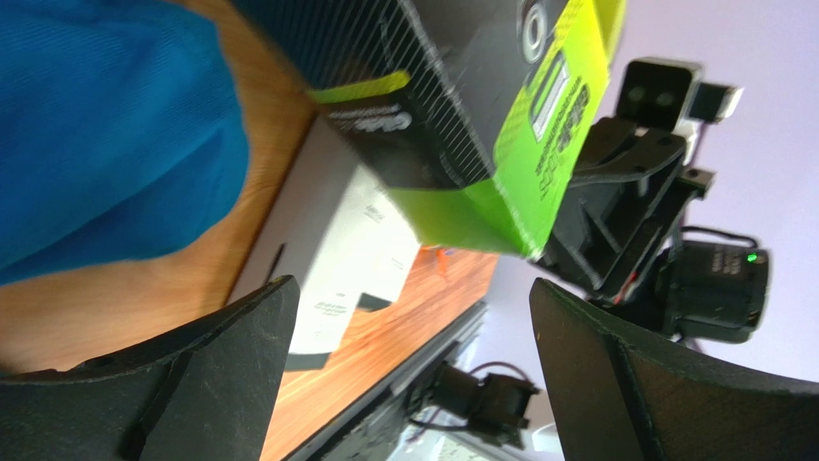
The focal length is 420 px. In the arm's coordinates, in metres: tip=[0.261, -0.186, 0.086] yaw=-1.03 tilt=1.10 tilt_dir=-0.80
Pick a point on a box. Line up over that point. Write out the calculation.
Box: at (320, 241)
Spot straight below the gripper: (247, 222)
Gap right in the image: about 0.008 m
Gap up in the image: about -0.004 m
Image right, in the arm's axes = (cos(yaw), sin(yaw)) = (cos(-1.03), sin(-1.03)) = (0.515, -0.857)
Image up, in the arm's axes = (-sin(yaw), cos(yaw)) = (0.857, 0.515)
Move = gap right * image right + gap up * image up = 0.008 * (0.515, -0.857) + (-0.004) * (0.857, 0.515) = (0.001, -0.009) m
Target = tip + move = (0.261, -0.186) + (0.001, -0.009) = (0.262, -0.195) m
Length of the move = sqrt(0.001^2 + (-0.009)^2) = 0.009 m
Lined up to begin with (within 0.02 m)? 0.009 < 0.02, so yes
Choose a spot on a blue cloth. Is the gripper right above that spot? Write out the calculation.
Blue cloth: at (123, 141)
Spot straight below the gripper: (247, 222)
Gap right in the image: about -0.047 m
Gap up in the image: about 0.064 m
Image right, in the arm's axes = (cos(yaw), sin(yaw)) = (cos(-1.03), sin(-1.03)) = (0.515, -0.857)
Image up, in the arm's axes = (-sin(yaw), cos(yaw)) = (0.857, 0.515)
Move = gap right * image right + gap up * image up = -0.047 * (0.515, -0.857) + 0.064 * (0.857, 0.515) = (0.031, 0.073) m
Target = tip + move = (0.261, -0.186) + (0.031, 0.073) = (0.292, -0.113) m
Length of the move = sqrt(0.031^2 + 0.073^2) = 0.079 m
Lined up (within 0.02 m)? 0.079 >= 0.02, so no
